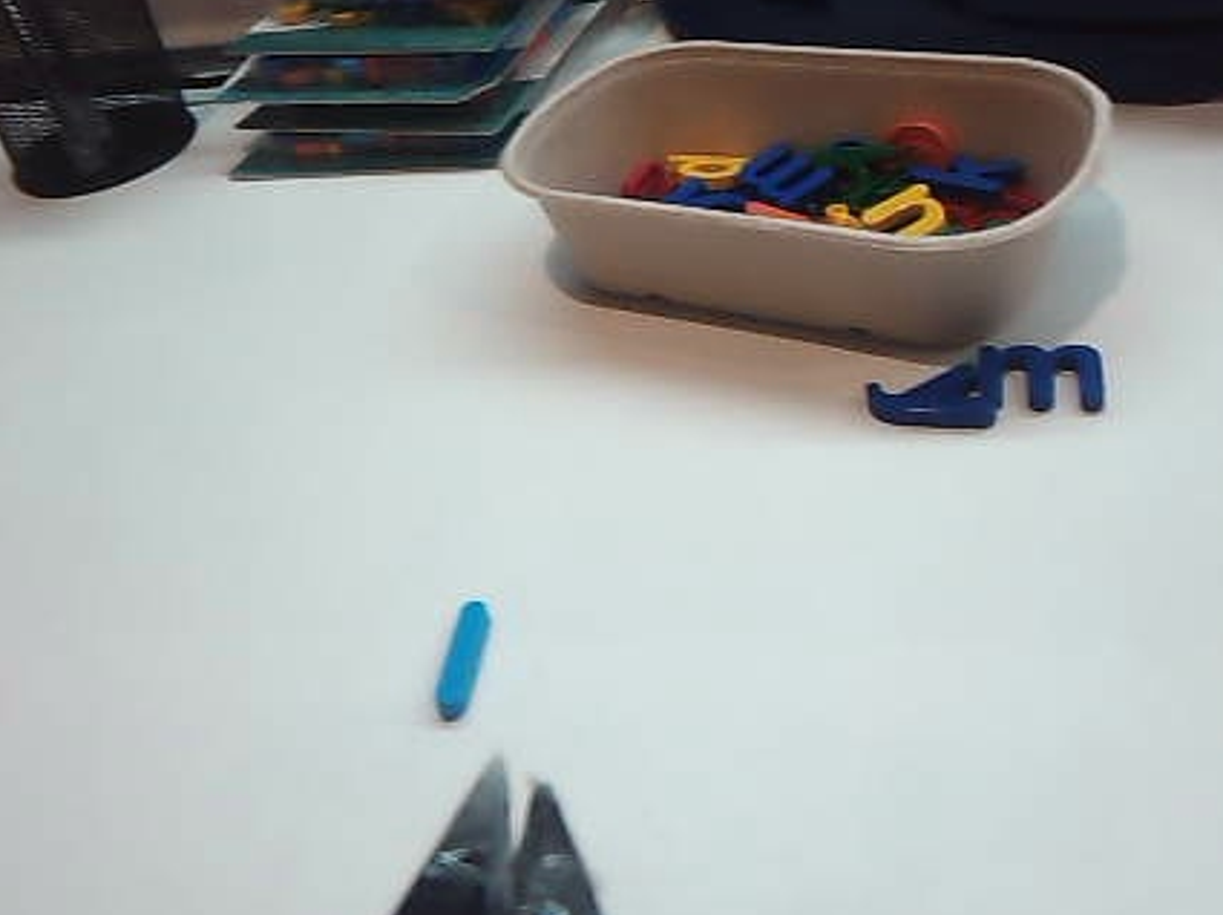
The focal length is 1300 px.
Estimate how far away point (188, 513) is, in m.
0.387
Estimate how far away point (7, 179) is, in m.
0.608
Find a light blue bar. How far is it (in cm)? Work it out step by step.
Pixel: (461, 660)
Edge pixels: (443, 721), (484, 598)
Apparent span = sqrt((484 - 443)**2 + (721 - 598)**2) = 130 px
True span ~ 3.3 cm
Depth = focal length * true span / apparent span = 1300 * 3.3 / 130 = 33.0 cm
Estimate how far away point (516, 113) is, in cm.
55.9
